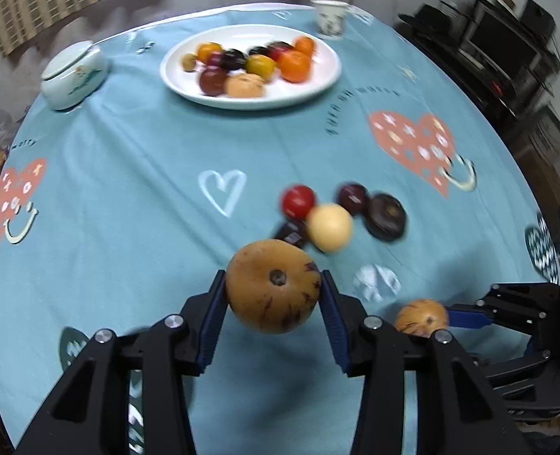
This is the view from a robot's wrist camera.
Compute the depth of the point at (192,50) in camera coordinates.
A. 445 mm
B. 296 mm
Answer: B
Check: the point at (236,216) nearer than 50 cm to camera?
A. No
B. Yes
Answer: B
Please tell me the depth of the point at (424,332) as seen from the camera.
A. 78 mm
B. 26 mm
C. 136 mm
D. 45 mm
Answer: C
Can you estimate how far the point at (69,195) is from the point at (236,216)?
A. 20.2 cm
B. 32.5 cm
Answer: A
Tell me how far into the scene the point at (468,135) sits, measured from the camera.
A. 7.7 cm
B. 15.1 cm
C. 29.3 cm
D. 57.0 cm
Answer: C
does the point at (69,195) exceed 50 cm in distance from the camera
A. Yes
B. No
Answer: B
